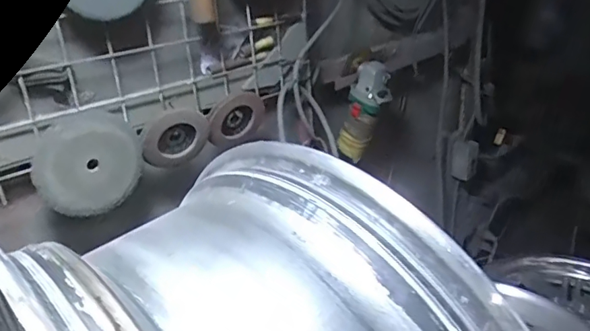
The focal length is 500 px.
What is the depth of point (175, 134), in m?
0.66
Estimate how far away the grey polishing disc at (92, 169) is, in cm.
60.4
